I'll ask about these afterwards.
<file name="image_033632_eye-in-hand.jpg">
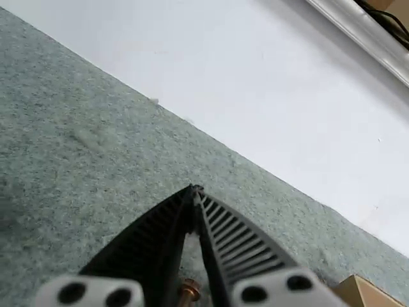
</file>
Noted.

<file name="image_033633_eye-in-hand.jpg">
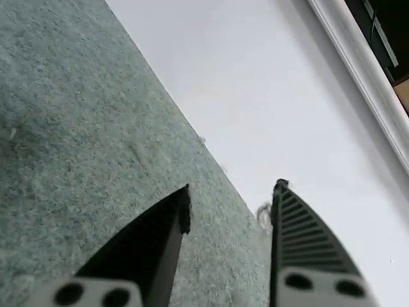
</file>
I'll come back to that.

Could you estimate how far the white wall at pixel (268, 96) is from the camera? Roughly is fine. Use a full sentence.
Judging by eye, the white wall at pixel (268, 96) is 429 millimeters from the camera.
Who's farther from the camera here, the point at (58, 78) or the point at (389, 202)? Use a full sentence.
Of the point at (58, 78) and the point at (389, 202), the one sitting further away is the point at (389, 202).
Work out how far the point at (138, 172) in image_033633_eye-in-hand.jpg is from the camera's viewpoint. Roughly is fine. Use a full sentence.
The camera is separated from the point at (138, 172) in image_033633_eye-in-hand.jpg by 305 millimeters.
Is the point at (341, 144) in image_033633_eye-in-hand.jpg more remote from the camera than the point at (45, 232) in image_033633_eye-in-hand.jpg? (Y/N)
Y.
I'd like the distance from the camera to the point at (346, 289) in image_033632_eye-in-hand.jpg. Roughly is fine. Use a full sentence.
Judging by eye, the point at (346, 289) in image_033632_eye-in-hand.jpg is 343 millimeters from the camera.
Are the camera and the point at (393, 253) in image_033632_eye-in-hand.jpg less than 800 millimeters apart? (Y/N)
Y.
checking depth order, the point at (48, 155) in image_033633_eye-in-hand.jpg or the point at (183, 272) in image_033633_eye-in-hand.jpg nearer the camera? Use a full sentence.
Depth-wise, of the point at (48, 155) in image_033633_eye-in-hand.jpg and the point at (183, 272) in image_033633_eye-in-hand.jpg, the nearer is the point at (48, 155) in image_033633_eye-in-hand.jpg.
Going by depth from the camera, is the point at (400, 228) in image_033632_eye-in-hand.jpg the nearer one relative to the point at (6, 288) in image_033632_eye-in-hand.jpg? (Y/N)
N.
